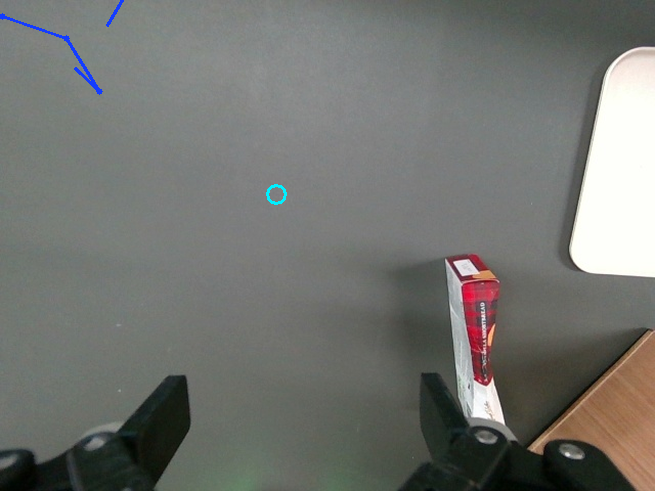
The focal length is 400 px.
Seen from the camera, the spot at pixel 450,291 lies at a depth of 51.7 centimeters.
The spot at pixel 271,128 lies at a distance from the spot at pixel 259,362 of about 33.3 centimeters.
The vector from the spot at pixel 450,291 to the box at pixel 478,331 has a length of 9.1 centimeters.
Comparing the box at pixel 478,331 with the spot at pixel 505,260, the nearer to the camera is the box at pixel 478,331.
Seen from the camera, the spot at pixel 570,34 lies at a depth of 45.1 centimeters.
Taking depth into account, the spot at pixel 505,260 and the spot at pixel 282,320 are 31.4 centimeters apart.
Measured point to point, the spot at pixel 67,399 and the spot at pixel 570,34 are 86.5 centimeters apart.
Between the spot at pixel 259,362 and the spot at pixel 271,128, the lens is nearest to the spot at pixel 271,128.
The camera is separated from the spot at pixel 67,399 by 62.9 centimeters.
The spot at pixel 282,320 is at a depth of 56.7 centimeters.
